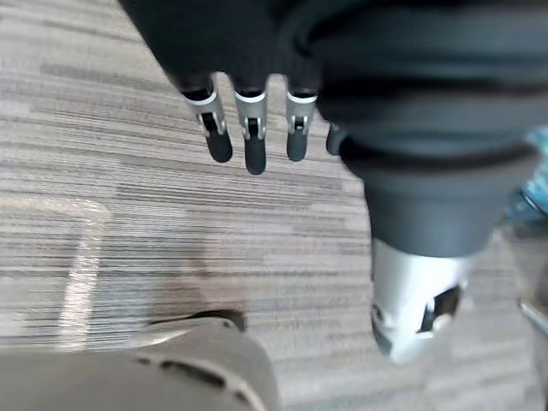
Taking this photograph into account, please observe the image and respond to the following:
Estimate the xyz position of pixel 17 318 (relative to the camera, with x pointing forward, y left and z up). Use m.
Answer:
(0.422, 0.442, -0.178)

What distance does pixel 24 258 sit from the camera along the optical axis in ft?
1.459

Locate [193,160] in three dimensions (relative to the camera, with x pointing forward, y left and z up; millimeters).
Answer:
(571, 198, 114)

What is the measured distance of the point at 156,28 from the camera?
0.205 feet

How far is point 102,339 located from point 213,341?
0.379 meters

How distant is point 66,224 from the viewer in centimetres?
47.5

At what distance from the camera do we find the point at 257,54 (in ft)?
0.206

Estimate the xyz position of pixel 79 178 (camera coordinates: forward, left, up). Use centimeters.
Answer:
(49.7, 39.2, 6.5)

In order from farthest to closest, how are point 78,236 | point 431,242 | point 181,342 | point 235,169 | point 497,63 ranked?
point 235,169
point 78,236
point 181,342
point 431,242
point 497,63

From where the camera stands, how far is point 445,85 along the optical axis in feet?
0.141

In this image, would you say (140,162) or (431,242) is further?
(140,162)

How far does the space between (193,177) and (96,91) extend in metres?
0.266

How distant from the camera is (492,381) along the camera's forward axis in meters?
0.686

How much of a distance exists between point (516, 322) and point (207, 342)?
38.02 inches

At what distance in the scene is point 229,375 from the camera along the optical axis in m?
0.149

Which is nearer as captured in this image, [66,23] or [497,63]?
[497,63]

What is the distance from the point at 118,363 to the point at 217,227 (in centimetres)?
44.3

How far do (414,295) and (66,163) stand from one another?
0.630 metres

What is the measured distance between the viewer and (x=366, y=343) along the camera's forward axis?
59.7 cm

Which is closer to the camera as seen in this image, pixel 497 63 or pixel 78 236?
pixel 497 63

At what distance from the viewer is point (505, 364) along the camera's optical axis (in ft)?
2.336

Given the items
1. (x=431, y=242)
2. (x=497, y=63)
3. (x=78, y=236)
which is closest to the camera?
(x=497, y=63)

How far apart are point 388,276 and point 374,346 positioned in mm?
627
